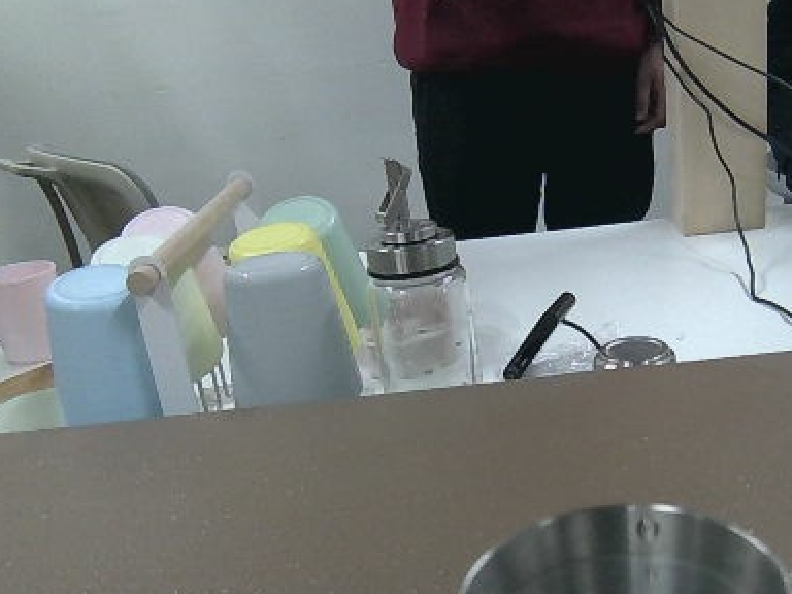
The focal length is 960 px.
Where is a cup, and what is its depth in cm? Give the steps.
Location: (9, 302)
Edge pixels: (12, 265), (12, 364)
Apparent size = 364 - 265 = 99 px
True size ~ 9.4 cm
Distance = focal length * true size / apparent size = 960 * 9.4 / 99 = 91.2 cm
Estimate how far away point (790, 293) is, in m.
0.872
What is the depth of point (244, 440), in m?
0.464
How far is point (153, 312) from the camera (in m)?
0.506
